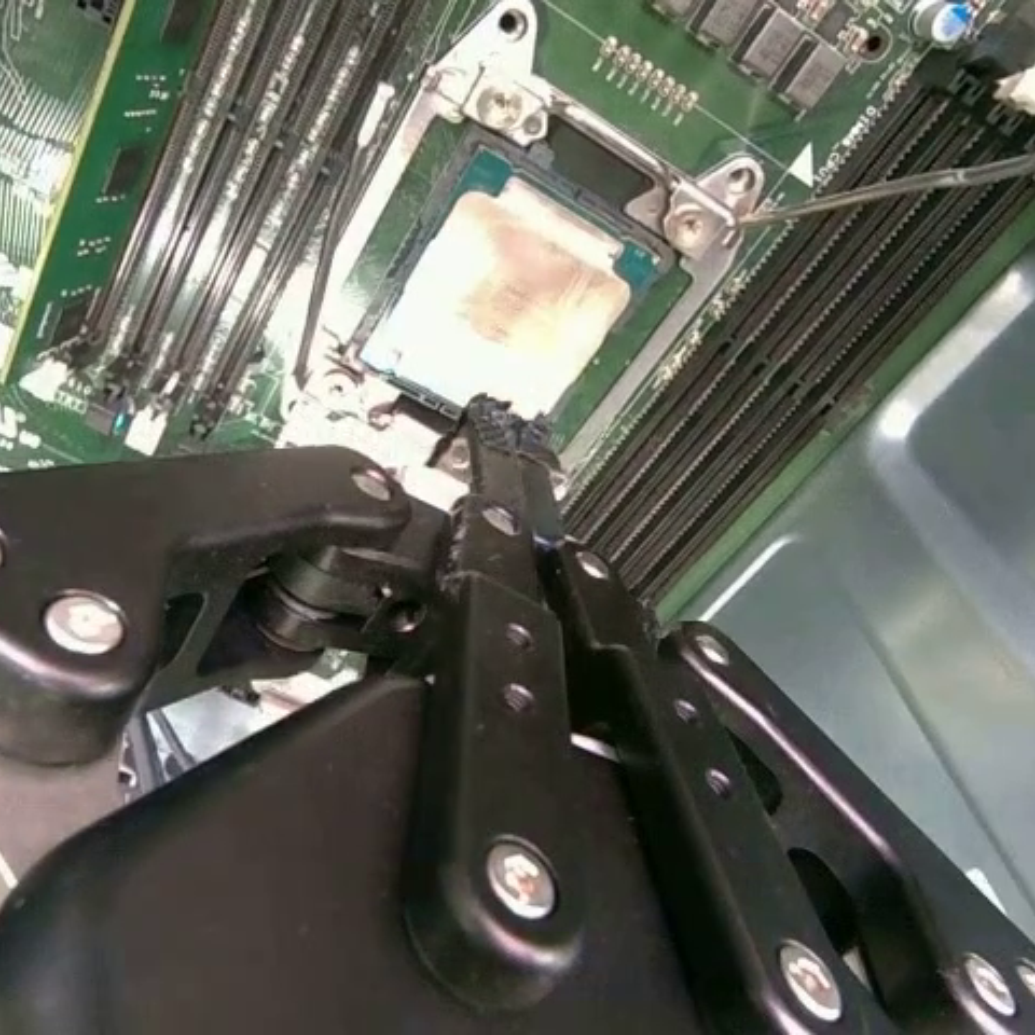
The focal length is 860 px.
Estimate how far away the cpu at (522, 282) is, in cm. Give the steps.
Actual size ≈ 4.8 cm
Edge pixels: (448, 399), (568, 212)
Size in pixels = sqrt((568 - 448)^2 + (399 - 212)^2) = 222 px
Depth = focal length * actual size / size in pixels = 860 * 4.8 / 222 = 18.6 cm
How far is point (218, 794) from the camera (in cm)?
6.4
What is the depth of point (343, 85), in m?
0.17
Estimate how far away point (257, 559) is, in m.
0.10
